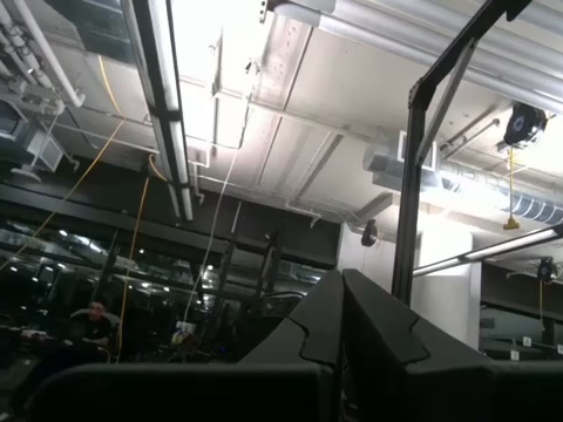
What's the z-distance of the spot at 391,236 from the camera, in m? Approx. 3.918 m
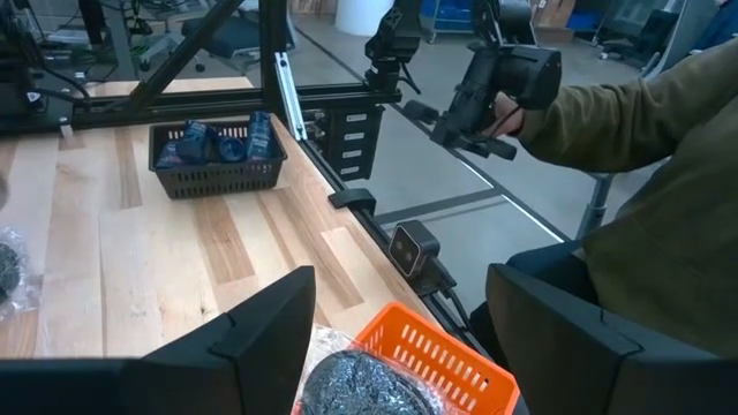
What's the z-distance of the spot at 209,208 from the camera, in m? Approx. 0.454 m
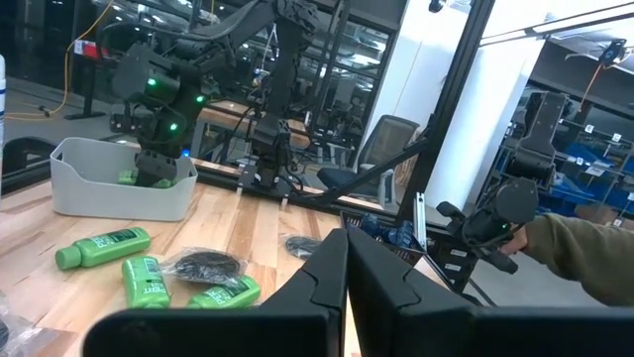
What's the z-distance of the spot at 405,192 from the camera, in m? Approx. 0.808 m
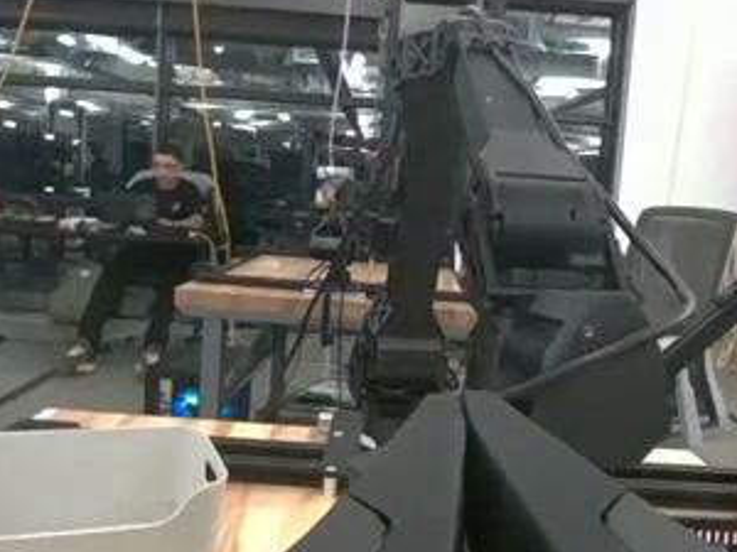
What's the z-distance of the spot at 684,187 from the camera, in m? Approx. 3.565 m
